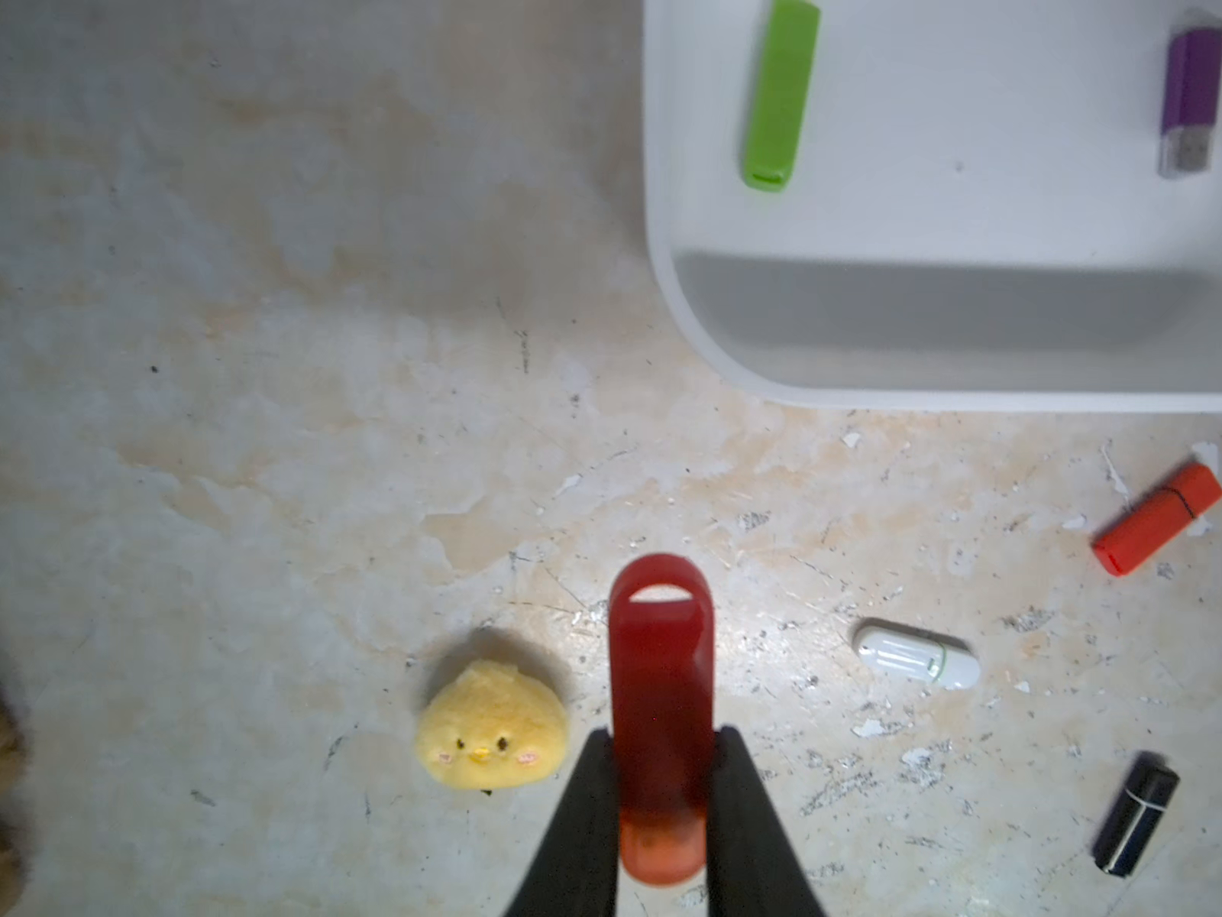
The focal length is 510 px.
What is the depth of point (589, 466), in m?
0.217
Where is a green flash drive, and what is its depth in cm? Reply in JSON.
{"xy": [774, 131], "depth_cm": 18.6}
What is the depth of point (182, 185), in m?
0.193
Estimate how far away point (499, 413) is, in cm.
21.2
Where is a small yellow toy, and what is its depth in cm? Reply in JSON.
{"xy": [493, 724], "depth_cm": 20.4}
